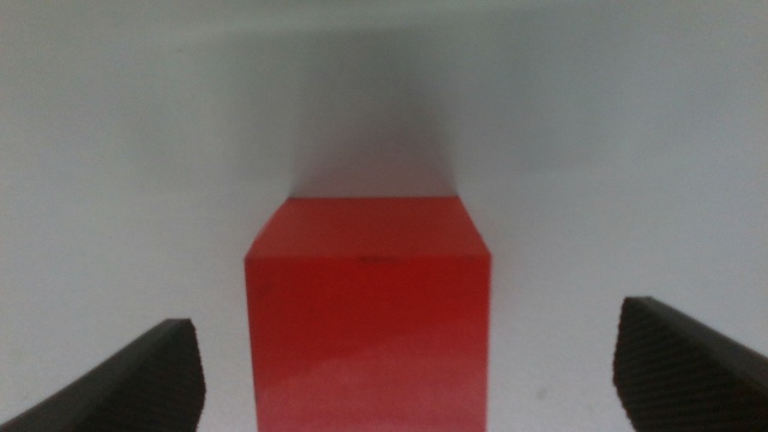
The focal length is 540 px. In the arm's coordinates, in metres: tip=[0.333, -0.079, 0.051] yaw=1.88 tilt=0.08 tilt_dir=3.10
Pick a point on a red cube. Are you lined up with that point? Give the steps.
Red cube: pixel (369, 265)
Going straight down, the gripper lands at: (401, 357)
Error right in the image ≈ -0.006 m
Error up in the image ≈ 0.022 m
Image right, in the arm's axes = (cos(yaw), sin(yaw)) = (cos(1.88), sin(1.88)) = (-0.304, 0.953)
Image up, in the arm's axes = (-sin(yaw), cos(yaw)) = (-0.953, -0.304)
Move = error right · image right + error up · image up = -0.006 · (-0.304, 0.953) + 0.022 · (-0.953, -0.304) = (-0.019, -0.012) m
New position = tip + move = (0.333, -0.079) + (-0.019, -0.012) = (0.314, -0.091) m
Distance to move = √((-0.019)² + (-0.012)²) = 0.022 m
Lined up (within 0.02 m)? 0.022 ≥ 0.02, so no
